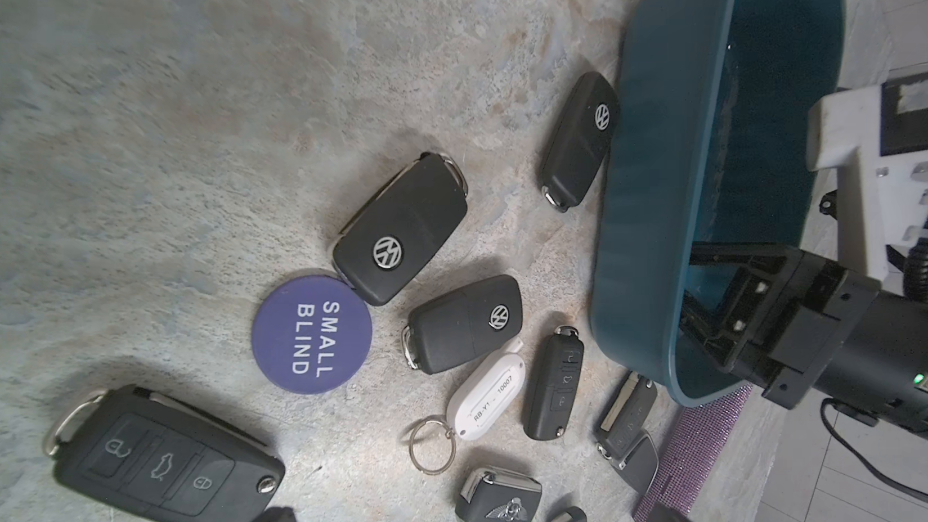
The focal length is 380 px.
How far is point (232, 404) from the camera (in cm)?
14.5
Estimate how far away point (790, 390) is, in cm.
20.2
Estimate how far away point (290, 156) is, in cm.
14.0
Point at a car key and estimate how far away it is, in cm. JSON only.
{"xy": [155, 457], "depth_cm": 12.2}
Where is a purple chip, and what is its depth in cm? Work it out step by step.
Location: (313, 319)
Edge pixels: (270, 294), (351, 376)
Span in pixels = sqrt((351 - 270)^2 + (376 - 294)^2) = 115 px
Physical span ≈ 4.6 cm
Distance = focal length * physical span / span in pixels = 380 * 4.6 / 115 = 15.2 cm
